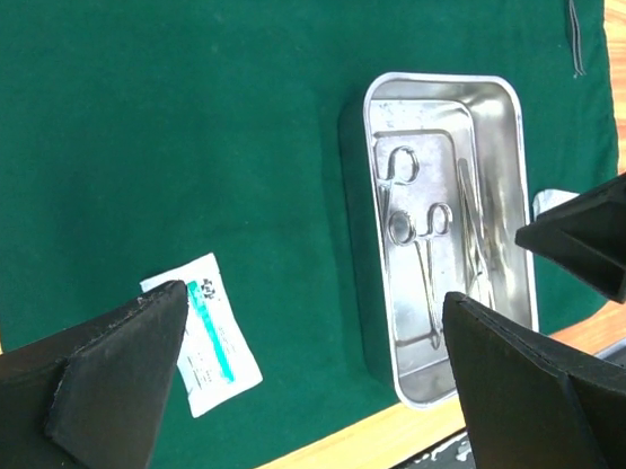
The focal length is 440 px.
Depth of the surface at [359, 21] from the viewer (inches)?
13.2 in.
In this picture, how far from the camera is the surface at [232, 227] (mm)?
288 mm.
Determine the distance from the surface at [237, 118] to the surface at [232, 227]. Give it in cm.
7.1 cm.
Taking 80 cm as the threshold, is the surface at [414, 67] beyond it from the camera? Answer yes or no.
No.
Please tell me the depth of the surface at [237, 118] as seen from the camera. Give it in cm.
28.9 cm.
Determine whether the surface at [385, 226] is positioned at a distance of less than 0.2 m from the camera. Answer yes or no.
No.
